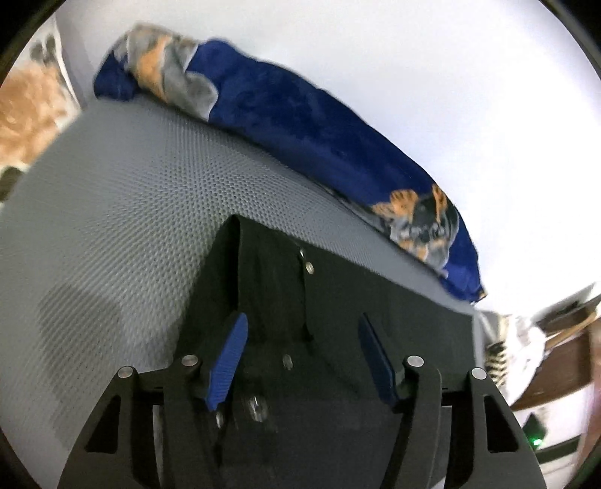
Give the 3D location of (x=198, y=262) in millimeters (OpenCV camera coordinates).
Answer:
(-100, 8, 209)

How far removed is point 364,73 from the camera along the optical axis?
25.2 cm

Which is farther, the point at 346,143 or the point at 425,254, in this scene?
the point at 425,254

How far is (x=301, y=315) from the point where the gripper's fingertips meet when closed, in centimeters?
11.3

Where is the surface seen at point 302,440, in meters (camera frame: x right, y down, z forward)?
(0.001, 0.183, 0.175)

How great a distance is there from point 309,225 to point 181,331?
212 millimetres

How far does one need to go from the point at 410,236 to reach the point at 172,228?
0.368m

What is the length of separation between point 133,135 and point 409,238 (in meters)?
0.458

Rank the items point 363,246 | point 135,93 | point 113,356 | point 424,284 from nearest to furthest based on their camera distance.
point 113,356, point 135,93, point 363,246, point 424,284

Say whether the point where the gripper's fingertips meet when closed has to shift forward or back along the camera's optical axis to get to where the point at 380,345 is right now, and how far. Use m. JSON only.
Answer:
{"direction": "back", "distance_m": 0.047}

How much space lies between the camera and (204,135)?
0.268 metres

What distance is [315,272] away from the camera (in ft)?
0.915

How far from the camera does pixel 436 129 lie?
30.1 centimetres

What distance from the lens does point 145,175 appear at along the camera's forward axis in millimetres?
204

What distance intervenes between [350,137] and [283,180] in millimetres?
113

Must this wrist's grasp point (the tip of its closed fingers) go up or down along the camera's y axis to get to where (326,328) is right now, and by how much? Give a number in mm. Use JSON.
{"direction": "down", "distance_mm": 49}

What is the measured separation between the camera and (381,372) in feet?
0.251

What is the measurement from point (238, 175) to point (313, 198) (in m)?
0.120

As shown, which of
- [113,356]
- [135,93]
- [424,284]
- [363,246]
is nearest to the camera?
[113,356]

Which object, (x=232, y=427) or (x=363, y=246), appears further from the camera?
(x=363, y=246)

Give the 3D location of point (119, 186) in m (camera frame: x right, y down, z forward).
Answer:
(-0.192, -0.073, 0.181)

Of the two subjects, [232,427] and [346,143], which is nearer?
[232,427]

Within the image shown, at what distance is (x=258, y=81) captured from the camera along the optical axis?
0.222m

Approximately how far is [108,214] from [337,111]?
0.291 metres

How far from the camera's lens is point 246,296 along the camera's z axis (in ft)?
0.683

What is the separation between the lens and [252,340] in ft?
0.643

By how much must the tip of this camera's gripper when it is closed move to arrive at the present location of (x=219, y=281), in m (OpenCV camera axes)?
(-0.077, -0.009, 0.080)
